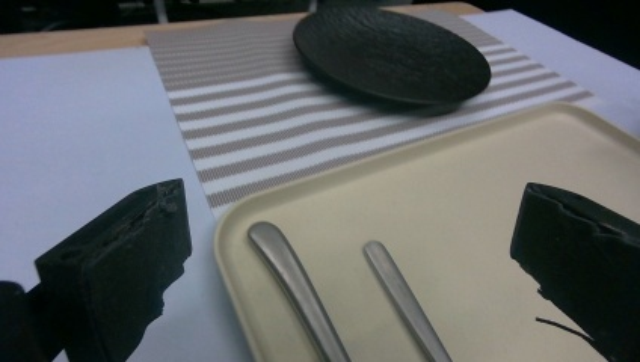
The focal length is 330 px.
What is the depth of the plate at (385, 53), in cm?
33.3
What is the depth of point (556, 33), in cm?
51.6
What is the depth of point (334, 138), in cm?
26.4
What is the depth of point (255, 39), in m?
0.36
